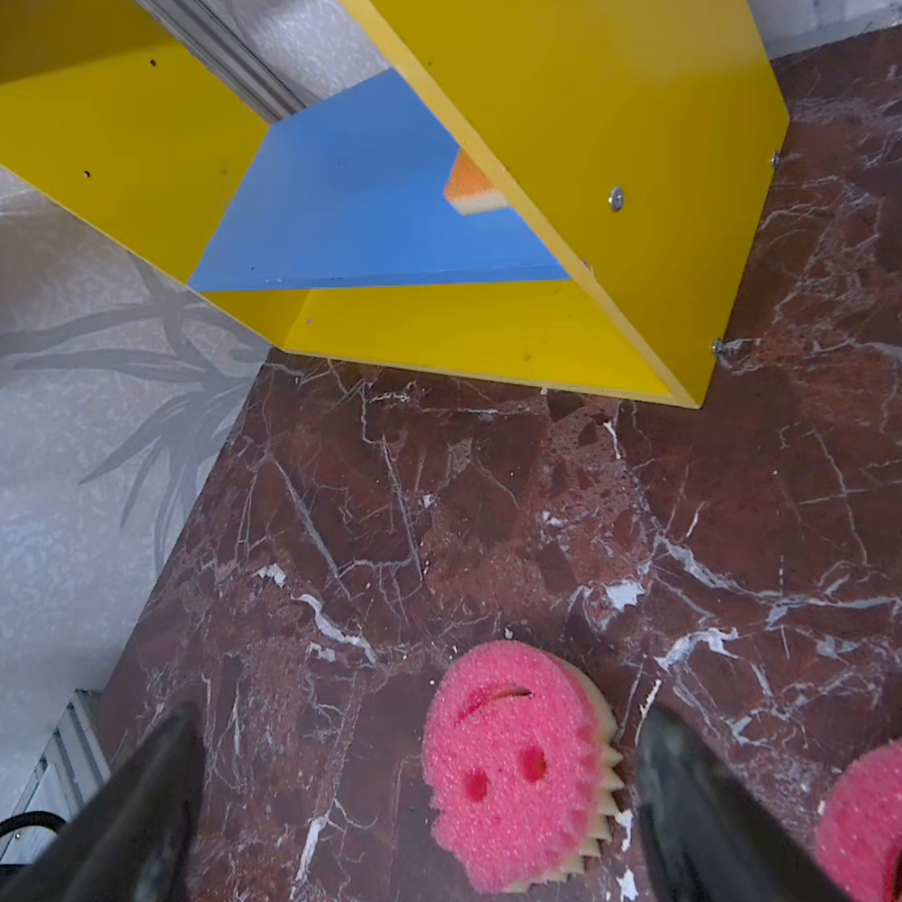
How far do you have to raise or lower the gripper, in its own frame, to point straight at the round pink smiley sponge near <521, 759>? Answer in a sentence.
Answer:
You need 20.8 cm down.
How far laterally do the gripper fingers have to travel to be aligned with the round pink smiley sponge near <521, 759>? Tell me briefly.
Answer:
5.7 cm right or so.
Distance the end effector must still advance to draw even with the round pink smiley sponge near <521, 759>? Tell me briefly.
Answer:
Something like 13.1 cm.
